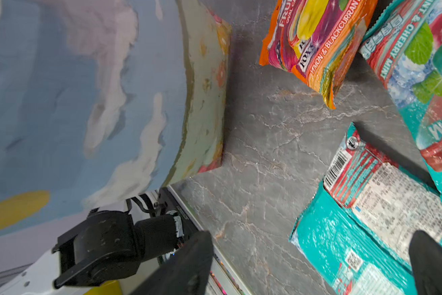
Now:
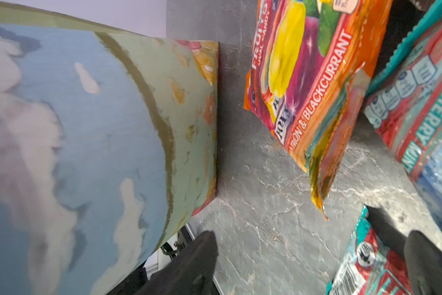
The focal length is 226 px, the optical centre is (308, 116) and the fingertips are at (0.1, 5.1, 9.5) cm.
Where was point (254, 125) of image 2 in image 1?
[264, 80]
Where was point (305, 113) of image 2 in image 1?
[327, 44]
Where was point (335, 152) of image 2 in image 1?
[342, 69]
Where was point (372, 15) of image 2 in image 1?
out of view
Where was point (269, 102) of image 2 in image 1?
[295, 45]
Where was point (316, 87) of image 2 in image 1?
[335, 28]
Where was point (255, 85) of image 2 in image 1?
[281, 37]
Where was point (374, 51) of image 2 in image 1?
[370, 12]
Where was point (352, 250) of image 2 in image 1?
[343, 144]
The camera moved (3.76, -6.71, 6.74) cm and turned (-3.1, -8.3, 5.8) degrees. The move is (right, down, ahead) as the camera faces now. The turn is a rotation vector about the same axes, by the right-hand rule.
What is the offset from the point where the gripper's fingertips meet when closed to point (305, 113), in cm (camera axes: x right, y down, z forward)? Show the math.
Same point in image 1: (327, 44)
Lens distortion: small, but non-square pixels can throw off triangulation
Estimated depth ≈ 11.4 cm
Right of the camera = (x − centre x) × depth / focal length = (305 − 308) × 11.4 / 226 = -0.2 cm
Down from the camera = (y − centre y) × depth / focal length = (113 − 116) × 11.4 / 226 = -0.2 cm
Offset = (right, down, depth) − fingertips = (-0.2, -0.2, 11.4) − (0.1, 5.1, 9.5) = (-0.3, -5.3, 1.9) cm
Would the fingertips close on that exact spot? no
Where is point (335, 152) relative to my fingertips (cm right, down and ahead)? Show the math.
Same point in image 1: (342, 69)
Lens distortion: small
Corrected for the turn = (342, 69) rotated by (3.1, 8.3, -5.8) degrees = (371, 49)
Shift in y = 49 − 152 = -103 px
Pixels from centre = 49 − 116 = -67 px
Depth = (focal length × move down − pixels from centre × move ahead) / shift = (226 × (-6.71) − (-67) × 6.74) / (-103) = (-1516.46 − (-451.58)) / (-103) = -1064.88 / (-103) = 10.3 cm
Right of the camera ≈ 1.3 cm
Down from the camera ≈ 1.5 cm
Offset = (right, down, depth) − fingertips = (1.3, 1.5, 10.3) − (0.1, 5.1, 9.5) = (1.2, -3.6, 0.8) cm
Would the fingertips close on that exact spot? no
